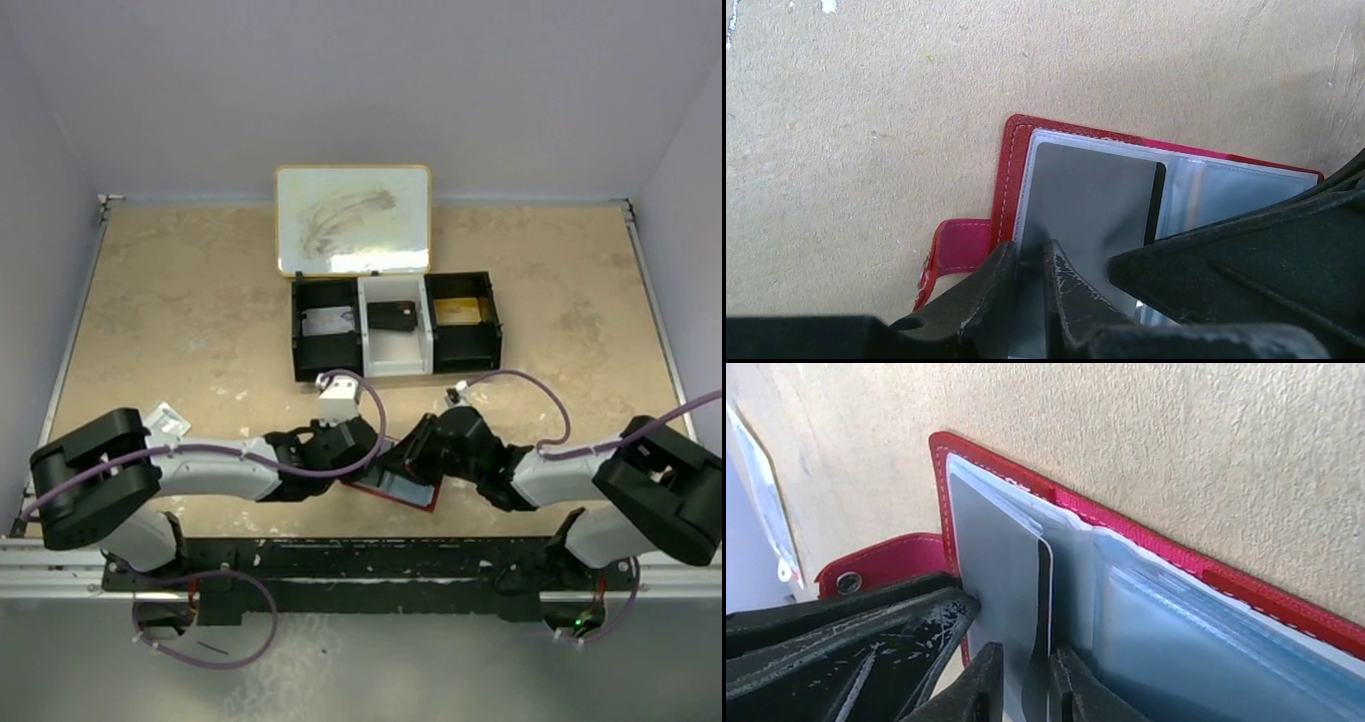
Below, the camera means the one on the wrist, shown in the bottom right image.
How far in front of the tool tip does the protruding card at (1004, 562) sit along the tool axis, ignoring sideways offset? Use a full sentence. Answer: The approach depth from the fingertips to the protruding card at (1004, 562) is about 1.8 cm.
